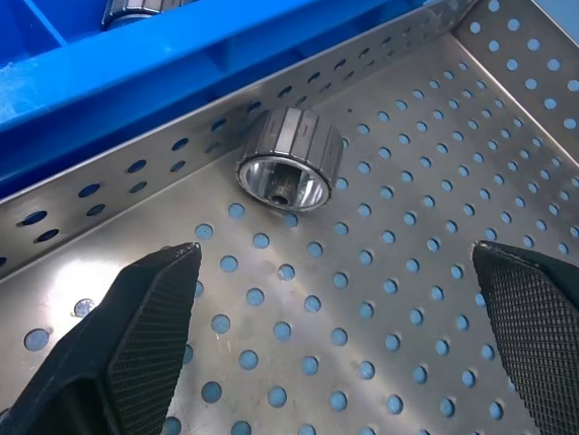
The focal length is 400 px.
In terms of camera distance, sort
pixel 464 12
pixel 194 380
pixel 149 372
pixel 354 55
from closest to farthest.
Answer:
pixel 149 372, pixel 194 380, pixel 354 55, pixel 464 12

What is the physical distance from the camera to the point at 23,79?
97mm

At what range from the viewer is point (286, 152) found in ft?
0.49

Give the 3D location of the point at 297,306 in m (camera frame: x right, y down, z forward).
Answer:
(0.003, 0.036, 0.163)

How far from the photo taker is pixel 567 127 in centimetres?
24.3

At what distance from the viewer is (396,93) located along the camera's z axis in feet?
0.75

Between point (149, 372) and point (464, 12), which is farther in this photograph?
point (464, 12)

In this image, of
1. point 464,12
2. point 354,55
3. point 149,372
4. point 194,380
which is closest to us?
point 149,372

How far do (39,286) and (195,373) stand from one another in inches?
2.45

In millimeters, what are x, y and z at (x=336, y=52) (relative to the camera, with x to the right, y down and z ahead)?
(20, -72, 172)

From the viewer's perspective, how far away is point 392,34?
0.656 feet

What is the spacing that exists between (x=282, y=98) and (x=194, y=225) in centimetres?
6.6

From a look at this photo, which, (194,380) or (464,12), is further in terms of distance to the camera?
(464,12)

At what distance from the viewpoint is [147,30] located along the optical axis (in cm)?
11.3

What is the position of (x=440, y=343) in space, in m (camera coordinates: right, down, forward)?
(0.066, 0.055, 0.175)

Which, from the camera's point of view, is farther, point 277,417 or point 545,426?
point 277,417

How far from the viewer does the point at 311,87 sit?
0.603 ft

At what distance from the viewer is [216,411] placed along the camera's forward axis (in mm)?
140

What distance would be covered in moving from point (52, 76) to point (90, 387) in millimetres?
80

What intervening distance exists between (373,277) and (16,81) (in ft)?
0.48

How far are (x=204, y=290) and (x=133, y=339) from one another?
0.09m

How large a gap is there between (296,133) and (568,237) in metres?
0.18

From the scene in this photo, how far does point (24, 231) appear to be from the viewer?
123 millimetres
